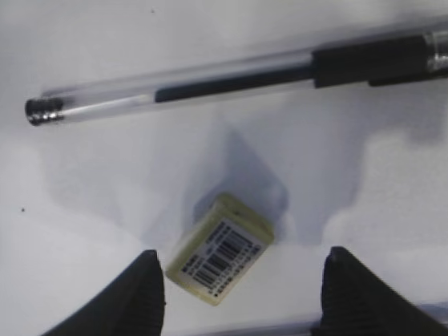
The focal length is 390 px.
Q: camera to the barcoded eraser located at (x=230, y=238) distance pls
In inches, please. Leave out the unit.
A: 4.8
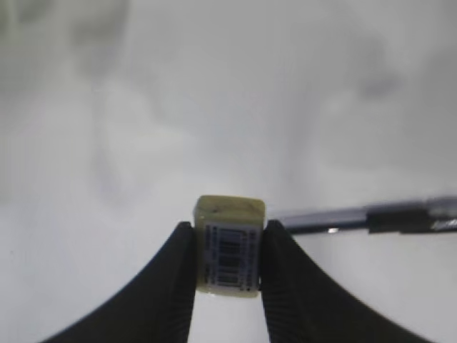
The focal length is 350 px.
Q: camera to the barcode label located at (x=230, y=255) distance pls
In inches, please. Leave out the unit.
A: 4.3
